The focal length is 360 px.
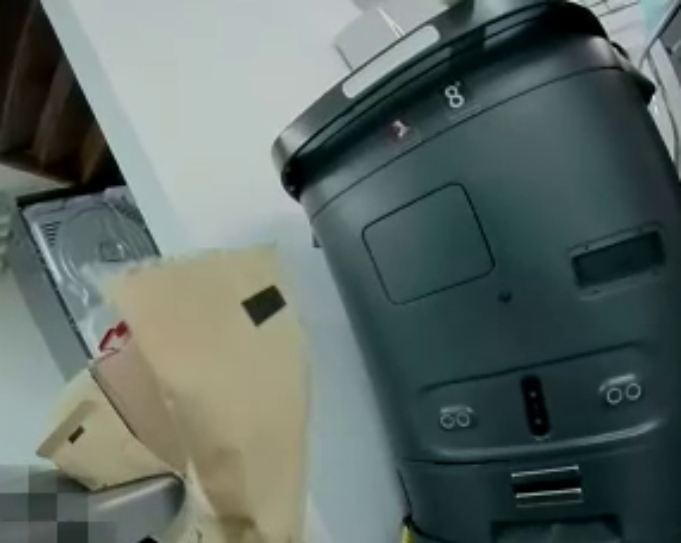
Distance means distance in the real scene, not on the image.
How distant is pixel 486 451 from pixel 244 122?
0.88 metres

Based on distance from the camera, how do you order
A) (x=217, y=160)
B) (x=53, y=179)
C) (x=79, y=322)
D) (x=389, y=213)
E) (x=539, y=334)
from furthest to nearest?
(x=53, y=179) → (x=79, y=322) → (x=217, y=160) → (x=389, y=213) → (x=539, y=334)

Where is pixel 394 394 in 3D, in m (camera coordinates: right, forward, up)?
(0.096, 0.591, -0.200)

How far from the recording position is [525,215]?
1.483ft

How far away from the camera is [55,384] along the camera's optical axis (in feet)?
7.36

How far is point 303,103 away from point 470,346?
39.80 inches

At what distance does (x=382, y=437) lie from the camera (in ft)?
2.77

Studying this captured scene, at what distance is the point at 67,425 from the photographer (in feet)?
0.46

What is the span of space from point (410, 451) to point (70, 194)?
1628 millimetres

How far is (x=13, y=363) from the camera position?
2.05 metres

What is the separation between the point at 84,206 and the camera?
53.70 inches

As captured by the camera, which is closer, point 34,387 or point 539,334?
point 539,334

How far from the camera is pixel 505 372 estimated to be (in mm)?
480

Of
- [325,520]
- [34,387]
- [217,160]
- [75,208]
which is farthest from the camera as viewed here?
[34,387]

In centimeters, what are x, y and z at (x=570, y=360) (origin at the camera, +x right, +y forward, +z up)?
(30.0, 44.1, -9.4)

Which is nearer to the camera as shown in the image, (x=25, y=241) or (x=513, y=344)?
(x=513, y=344)

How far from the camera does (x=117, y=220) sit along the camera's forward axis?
1.46 metres

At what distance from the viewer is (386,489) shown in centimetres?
79.0

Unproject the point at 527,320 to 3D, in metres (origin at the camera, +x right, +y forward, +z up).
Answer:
(0.242, 0.462, -0.050)

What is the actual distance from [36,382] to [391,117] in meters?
3.09

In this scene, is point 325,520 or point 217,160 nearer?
point 325,520

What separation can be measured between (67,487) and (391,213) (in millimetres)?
493

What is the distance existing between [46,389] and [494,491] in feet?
10.24
